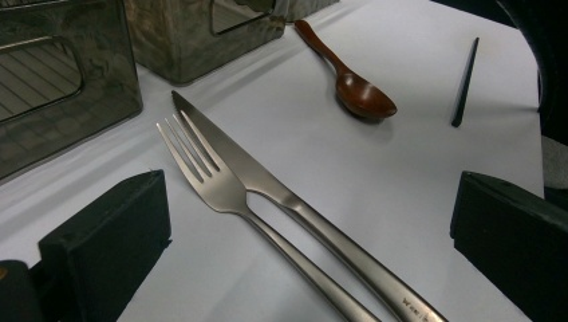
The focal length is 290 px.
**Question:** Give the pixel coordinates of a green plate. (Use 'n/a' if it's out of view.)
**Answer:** n/a

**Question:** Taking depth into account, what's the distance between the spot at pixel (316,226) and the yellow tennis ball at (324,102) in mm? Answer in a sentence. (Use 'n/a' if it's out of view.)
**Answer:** n/a

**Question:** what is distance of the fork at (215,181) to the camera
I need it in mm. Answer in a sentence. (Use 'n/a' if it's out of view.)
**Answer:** The z-distance from the camera to the fork at (215,181) is 169 millimetres.

